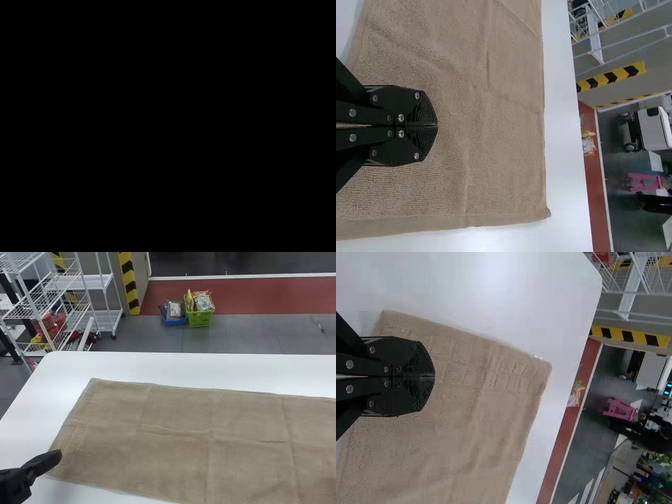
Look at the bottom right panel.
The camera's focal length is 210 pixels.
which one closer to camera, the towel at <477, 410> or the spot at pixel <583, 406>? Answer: towel at <477, 410>
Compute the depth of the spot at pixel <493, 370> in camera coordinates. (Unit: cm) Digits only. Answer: 31.7
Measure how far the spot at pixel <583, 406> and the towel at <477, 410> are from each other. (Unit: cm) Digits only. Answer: 299.5
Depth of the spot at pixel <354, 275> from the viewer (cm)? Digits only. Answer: 17.2
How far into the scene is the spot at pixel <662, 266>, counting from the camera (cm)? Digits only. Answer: 166.1
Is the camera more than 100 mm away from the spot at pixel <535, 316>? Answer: yes
